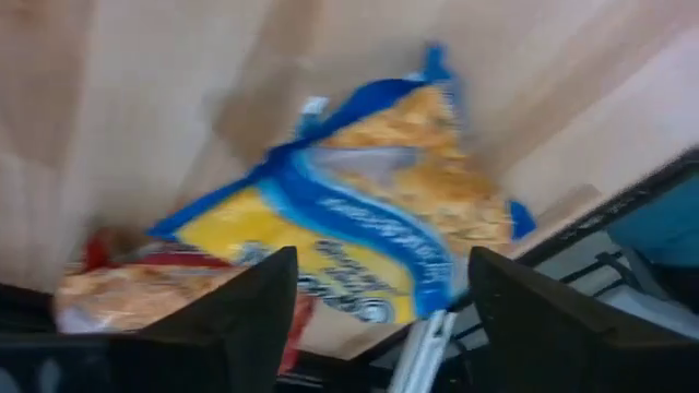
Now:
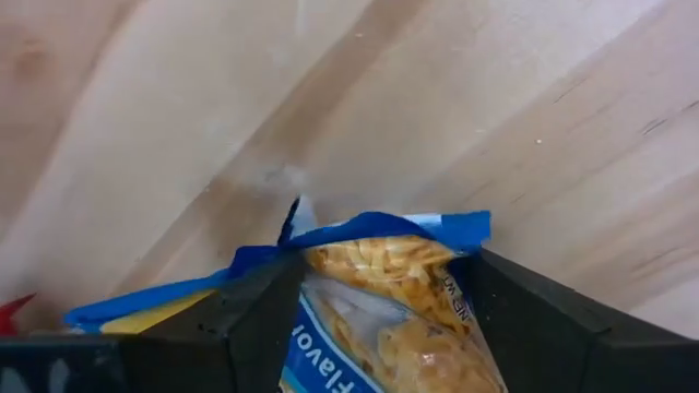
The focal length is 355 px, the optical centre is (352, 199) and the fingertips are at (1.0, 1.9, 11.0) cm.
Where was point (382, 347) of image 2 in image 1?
[398, 182]
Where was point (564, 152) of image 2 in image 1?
out of view
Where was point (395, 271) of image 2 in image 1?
[400, 125]
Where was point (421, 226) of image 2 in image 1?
[413, 80]
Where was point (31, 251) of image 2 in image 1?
[92, 190]
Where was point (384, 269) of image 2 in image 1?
[389, 126]
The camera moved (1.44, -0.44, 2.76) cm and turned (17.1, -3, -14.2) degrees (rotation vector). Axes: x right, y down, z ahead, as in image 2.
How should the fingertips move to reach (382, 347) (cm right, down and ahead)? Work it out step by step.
Same point in image 1: (398, 182)
Lens distortion: small
Corrected for the turn = (398, 182) rotated by (-17.1, 3, 14.2) degrees = (408, 304)
Parallax in y = 304 - 347 = -43 px
Pixels from centre = 304 - 199 = 105 px
Depth = (focal length * move down - pixels from centre * move ahead) / parallax = (355 * (-0.44) - 105 * 2.76) / (-43) = (-156.2 - 289.8) / (-43) = -446 / (-43) = 10.4 cm
Right of the camera = (x - centre x) * depth / focal length = (382 - 352) * 10.4 / 355 = 0.9 cm
Down from the camera = (y - centre y) * depth / focal length = (347 - 199) * 10.4 / 355 = 4.3 cm
From the fingertips = (right, down, depth) - fingertips = (0.9, 4.3, 10.4) - (1.0, 1.9, 11.0) = (-0.1, 2.4, -0.6) cm
Between the fingers? no
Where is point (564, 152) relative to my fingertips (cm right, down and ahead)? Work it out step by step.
Same point in image 1: out of view, so can't triangulate
Depth by eye ~ 9.7 cm
Right of the camera = (x - centre x) * depth / focal length = (564 - 352) * 9.7 / 355 = 5.8 cm
Down from the camera = (y - centre y) * depth / focal length = (152 - 199) * 9.7 / 355 = -1.3 cm
From the fingertips = (right, down, depth) - fingertips = (5.8, -1.3, 9.7) - (1.0, 1.9, 11.0) = (4.8, -3.2, -1.3) cm
Between the fingers? no
